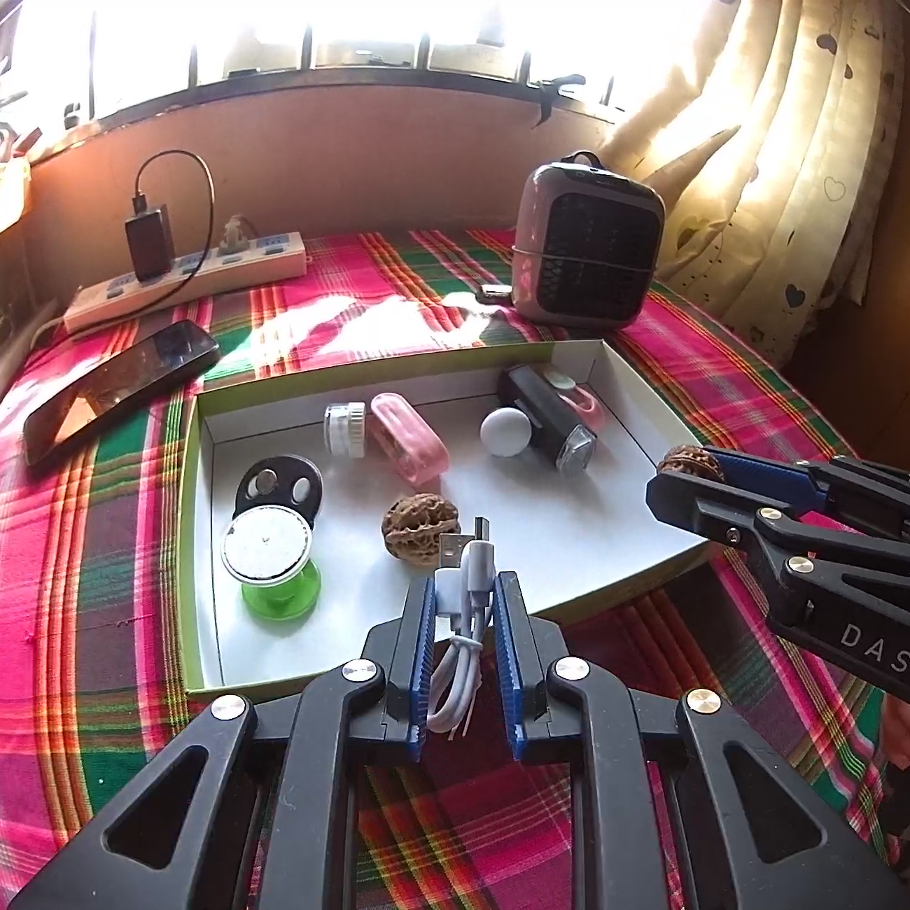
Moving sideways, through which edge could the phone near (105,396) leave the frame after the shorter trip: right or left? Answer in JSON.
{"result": "left"}
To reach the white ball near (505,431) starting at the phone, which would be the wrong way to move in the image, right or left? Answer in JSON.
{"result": "left"}
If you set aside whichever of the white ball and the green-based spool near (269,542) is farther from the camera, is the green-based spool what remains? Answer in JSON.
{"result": "yes"}
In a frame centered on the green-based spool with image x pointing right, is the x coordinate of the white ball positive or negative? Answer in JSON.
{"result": "positive"}
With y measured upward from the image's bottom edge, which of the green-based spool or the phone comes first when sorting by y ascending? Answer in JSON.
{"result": "the green-based spool"}
